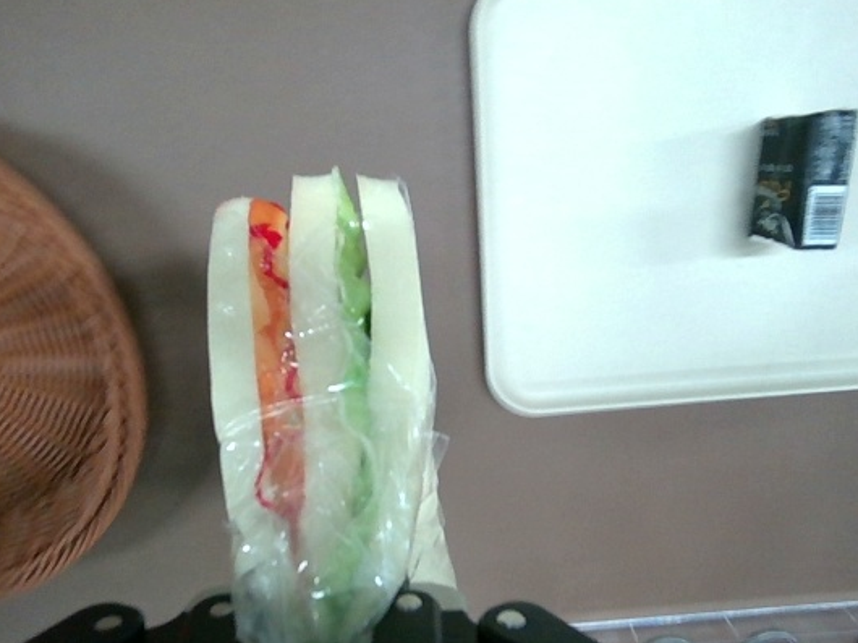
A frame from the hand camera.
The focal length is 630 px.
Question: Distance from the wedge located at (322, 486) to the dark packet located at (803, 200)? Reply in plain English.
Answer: Just about 0.336 meters.

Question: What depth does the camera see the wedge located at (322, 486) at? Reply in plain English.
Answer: It's about 0.121 meters away.

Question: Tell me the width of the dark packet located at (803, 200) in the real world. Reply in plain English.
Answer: Looks like 0.053 meters.

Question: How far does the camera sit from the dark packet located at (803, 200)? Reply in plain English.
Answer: The camera is 0.343 meters from the dark packet located at (803, 200).

